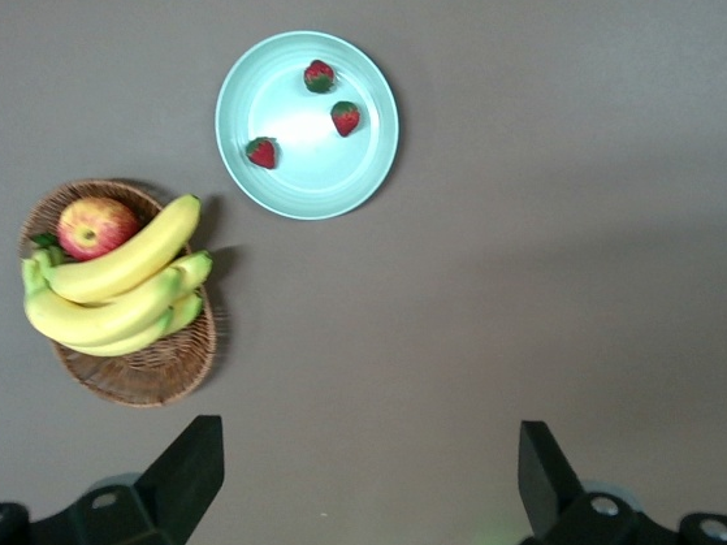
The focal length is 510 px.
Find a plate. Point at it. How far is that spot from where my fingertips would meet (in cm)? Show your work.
Where the fingertips would meet: at (371, 448), depth ≈ 16.4 cm
Plate: at (325, 173), depth ≈ 56.9 cm
Ahead = object depth - fingertip depth = 56.9 - 16.4 = 40.5 cm
Right of the fingertips ≈ -7.7 cm
Down from the fingertips ≈ -15.7 cm
Total distance = √(ahead² + right² + down²) = √(40.5² + (-7.7)² + (-15.7)²) = 44.1 cm
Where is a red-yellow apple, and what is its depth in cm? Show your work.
Location: (94, 225)
Edge pixels: (82, 199), (108, 251)
Size in pixels = √((108 - 82)² + (251 - 199)²) = 58 px
Real size ≈ 6.1 cm
Distance = focal length × real size / size in pixels = 510 × 6.1 / 58 = 53.6 cm
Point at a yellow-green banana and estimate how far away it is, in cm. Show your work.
Location: (96, 279)
Edge pixels: (59, 294), (198, 220)
Size in pixels = √((198 - 59)² + (294 - 220)²) = 157 px
Real size ≈ 15.9 cm
Distance = focal length × real size / size in pixels = 510 × 15.9 / 157 = 51.6 cm
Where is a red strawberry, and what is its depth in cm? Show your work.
Location: (345, 115)
Edge pixels: (339, 101), (353, 131)
Size in pixels = √((353 - 339)² + (131 - 101)²) = 33 px
Real size ≈ 3.4 cm
Distance = focal length × real size / size in pixels = 510 × 3.4 / 33 = 52.5 cm
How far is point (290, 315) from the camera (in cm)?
61.5
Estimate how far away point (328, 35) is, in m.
0.517
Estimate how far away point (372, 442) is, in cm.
65.0
